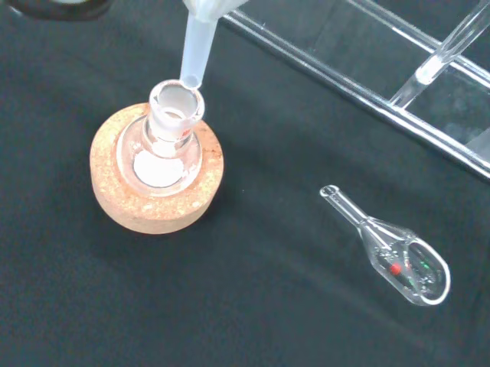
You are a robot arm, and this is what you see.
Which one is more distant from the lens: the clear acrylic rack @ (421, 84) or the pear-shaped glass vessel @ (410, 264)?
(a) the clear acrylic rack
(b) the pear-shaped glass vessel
a

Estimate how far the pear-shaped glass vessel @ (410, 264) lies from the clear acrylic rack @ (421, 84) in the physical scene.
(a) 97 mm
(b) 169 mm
b

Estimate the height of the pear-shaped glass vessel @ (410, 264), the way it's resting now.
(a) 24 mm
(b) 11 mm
a

